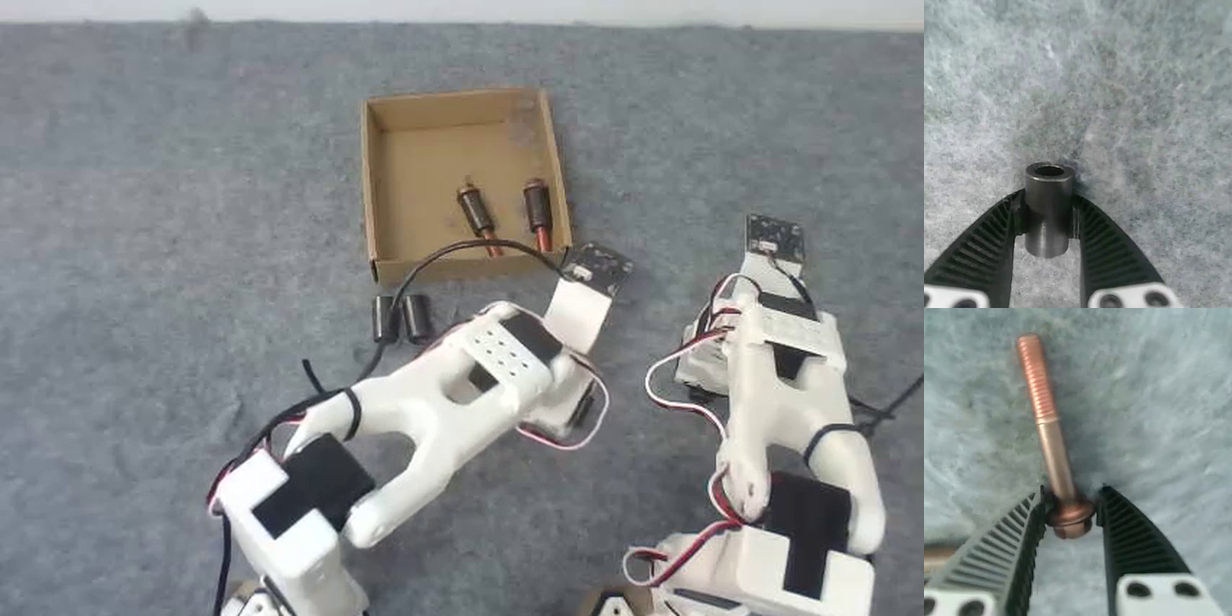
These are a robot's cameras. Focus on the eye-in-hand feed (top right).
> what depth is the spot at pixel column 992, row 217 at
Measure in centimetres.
10.4 centimetres
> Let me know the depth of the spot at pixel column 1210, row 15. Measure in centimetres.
10.4 centimetres
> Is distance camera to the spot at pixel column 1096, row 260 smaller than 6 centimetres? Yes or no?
no
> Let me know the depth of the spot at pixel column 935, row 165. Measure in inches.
4.7 inches
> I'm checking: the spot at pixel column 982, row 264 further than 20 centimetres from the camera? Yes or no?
no
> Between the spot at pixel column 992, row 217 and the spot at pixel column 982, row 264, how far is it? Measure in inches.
0.8 inches
